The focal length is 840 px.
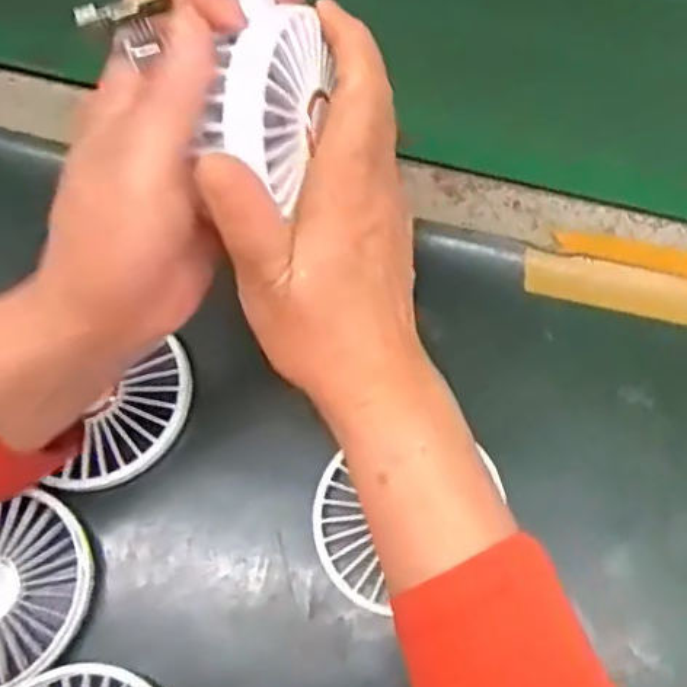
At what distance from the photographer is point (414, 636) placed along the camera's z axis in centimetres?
31.9

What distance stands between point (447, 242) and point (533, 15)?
18.7cm

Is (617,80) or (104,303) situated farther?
(617,80)

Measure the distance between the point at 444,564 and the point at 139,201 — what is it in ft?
0.56

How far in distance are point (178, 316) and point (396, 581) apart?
0.13 meters

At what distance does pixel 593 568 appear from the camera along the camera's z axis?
1.310 feet

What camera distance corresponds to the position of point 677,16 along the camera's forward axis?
489 mm

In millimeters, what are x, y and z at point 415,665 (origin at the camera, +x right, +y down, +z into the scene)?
(28, 115, 318)

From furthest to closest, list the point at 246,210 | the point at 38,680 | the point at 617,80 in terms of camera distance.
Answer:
1. the point at 617,80
2. the point at 38,680
3. the point at 246,210

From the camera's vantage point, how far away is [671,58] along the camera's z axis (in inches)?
19.01

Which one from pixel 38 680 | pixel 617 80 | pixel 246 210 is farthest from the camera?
pixel 617 80

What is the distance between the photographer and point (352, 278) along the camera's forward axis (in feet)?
1.05

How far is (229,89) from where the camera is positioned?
0.969 feet

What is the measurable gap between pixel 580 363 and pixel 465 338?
6.1cm

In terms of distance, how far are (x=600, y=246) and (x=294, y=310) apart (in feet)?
0.67

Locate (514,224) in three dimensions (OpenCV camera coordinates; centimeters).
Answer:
(9.5, -6.6, 45.0)

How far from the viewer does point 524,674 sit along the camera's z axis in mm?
308

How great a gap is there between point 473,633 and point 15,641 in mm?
211

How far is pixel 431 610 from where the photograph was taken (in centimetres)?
31.8

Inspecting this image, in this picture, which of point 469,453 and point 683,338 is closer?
point 469,453

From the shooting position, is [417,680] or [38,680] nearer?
[417,680]

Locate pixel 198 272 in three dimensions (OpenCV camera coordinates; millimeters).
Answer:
(-53, -28, 333)

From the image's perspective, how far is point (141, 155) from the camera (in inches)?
11.54
